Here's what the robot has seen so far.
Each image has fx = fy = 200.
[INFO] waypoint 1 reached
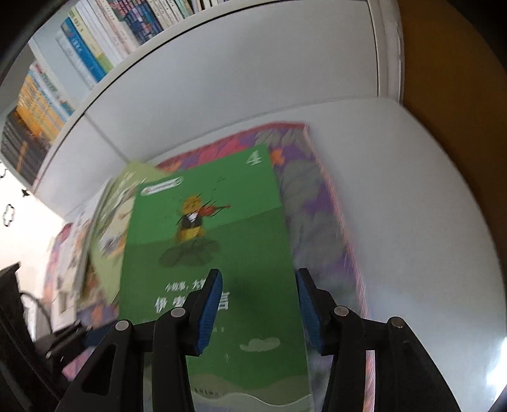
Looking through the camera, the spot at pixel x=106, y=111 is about 21.7 centimeters away.
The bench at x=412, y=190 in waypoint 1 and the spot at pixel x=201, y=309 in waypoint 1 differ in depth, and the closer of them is the spot at pixel x=201, y=309 in waypoint 1.
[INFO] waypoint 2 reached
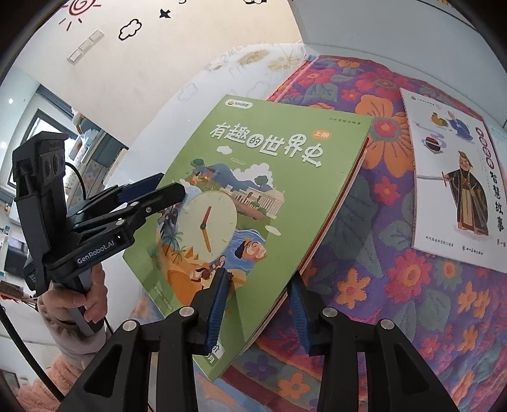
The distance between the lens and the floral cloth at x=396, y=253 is 13.3 centimeters.
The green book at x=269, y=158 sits 14.2 centimeters from the camera.
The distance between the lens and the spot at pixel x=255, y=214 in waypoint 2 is 13.4 centimeters.
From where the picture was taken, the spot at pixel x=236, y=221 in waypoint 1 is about 16.1 centimeters away.
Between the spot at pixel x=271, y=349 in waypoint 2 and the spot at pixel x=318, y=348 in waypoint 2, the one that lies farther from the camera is the spot at pixel x=271, y=349 in waypoint 2.
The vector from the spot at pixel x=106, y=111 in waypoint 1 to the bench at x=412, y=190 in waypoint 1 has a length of 44.1 centimeters.
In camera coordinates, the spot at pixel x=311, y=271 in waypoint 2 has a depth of 15.8 centimeters.
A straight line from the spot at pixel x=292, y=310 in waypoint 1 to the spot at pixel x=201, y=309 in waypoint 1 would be 6.2 centimeters long.
